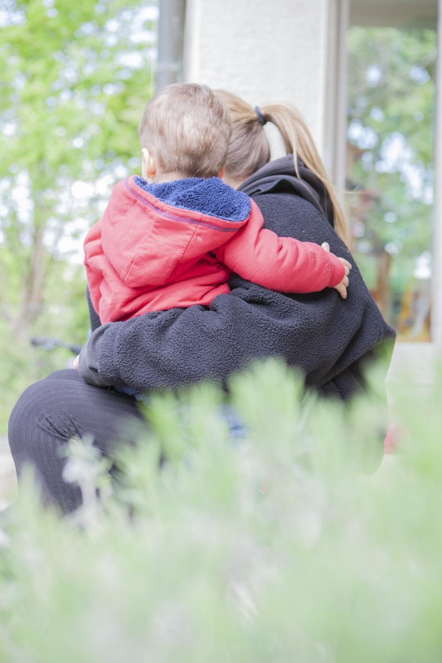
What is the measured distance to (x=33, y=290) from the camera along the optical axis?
893 cm

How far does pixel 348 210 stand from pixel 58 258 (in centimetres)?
616

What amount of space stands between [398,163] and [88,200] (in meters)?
3.66

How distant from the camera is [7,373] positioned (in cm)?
653

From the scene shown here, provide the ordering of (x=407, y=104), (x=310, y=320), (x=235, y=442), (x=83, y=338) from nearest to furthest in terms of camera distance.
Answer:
(x=235, y=442)
(x=310, y=320)
(x=407, y=104)
(x=83, y=338)

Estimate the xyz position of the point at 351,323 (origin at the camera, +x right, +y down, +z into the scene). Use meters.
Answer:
(0.31, -0.02, 1.68)

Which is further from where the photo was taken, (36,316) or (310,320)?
(36,316)

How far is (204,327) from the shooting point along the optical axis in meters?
1.53

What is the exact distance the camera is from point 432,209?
5918mm

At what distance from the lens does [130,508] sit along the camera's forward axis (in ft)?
4.41

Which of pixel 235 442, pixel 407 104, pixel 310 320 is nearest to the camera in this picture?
pixel 235 442

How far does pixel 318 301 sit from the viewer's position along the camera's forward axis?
1.63m

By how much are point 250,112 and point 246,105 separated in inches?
1.2

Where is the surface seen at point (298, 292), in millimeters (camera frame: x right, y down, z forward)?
(178, -89, 1608)

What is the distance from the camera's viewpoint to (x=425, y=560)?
1.32 feet

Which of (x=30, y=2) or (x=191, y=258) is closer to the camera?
(x=191, y=258)

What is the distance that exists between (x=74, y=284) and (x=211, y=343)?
7.34m

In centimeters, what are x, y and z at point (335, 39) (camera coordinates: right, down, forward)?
(65, -167, 400)

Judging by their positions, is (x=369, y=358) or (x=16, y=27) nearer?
(x=369, y=358)

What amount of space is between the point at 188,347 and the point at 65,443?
0.36 metres

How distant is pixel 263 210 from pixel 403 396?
1.29 metres

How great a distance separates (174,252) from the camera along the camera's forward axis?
157 centimetres

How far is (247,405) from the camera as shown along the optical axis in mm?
507
